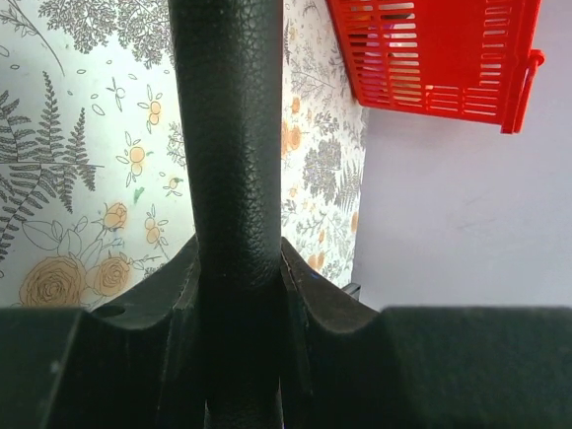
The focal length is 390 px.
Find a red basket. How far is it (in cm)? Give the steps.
Location: (435, 30)
Edges: (340, 44), (531, 44)
Size in the image = 531 - 340 = 191 px
Actual size ≈ 23.0 cm
Depth = focal length × actual size / size in the image = 390 × 23.0 / 191 = 47.0 cm
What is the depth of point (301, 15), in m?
0.454
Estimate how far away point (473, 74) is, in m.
0.504
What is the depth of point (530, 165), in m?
0.656
